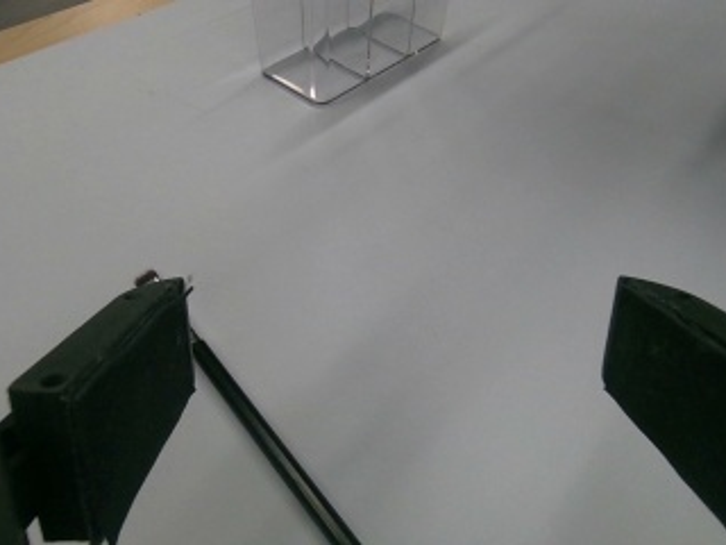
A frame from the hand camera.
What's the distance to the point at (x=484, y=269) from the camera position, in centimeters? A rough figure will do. Roughly 23 cm.
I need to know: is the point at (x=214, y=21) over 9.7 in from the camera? Yep.
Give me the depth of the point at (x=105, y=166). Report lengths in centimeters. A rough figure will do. Roughly 26 cm.
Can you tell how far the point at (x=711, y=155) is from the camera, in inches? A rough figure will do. Roughly 11 in.
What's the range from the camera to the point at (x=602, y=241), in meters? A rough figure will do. Roughly 0.24 m.
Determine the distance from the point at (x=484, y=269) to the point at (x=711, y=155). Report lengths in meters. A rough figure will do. Roughly 0.17 m.
